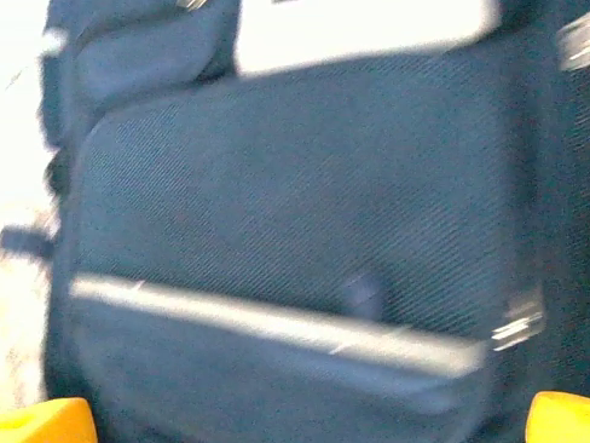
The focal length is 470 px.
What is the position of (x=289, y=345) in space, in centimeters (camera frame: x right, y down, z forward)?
(-0.2, 4.8, 18.1)

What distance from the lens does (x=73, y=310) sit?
10.83 inches

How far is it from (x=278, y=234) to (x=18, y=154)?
34.2cm

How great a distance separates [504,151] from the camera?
0.145 metres

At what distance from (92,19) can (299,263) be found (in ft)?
0.674

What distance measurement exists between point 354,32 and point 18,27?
37.5 cm

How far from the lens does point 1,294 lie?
423 millimetres

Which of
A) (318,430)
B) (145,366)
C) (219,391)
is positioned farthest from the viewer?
(145,366)

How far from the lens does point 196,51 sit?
23.8 cm

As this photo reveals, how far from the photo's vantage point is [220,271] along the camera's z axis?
211 mm

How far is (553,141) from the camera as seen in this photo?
140 millimetres

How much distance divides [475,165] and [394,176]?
0.028 m

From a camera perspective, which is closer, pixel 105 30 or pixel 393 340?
pixel 393 340

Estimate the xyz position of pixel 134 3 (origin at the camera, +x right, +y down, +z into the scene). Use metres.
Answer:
(-0.088, -0.120, 0.265)

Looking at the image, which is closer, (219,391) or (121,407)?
(219,391)

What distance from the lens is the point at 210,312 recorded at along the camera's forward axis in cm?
21.1

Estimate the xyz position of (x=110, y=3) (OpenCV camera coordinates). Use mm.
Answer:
(-106, -125, 276)

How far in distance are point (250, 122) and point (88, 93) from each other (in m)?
0.129

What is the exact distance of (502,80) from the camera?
0.150m

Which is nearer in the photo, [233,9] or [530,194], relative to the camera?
[530,194]

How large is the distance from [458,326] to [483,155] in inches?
2.15

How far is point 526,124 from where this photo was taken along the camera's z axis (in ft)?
0.470

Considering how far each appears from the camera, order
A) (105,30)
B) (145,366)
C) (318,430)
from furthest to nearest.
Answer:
(105,30)
(145,366)
(318,430)
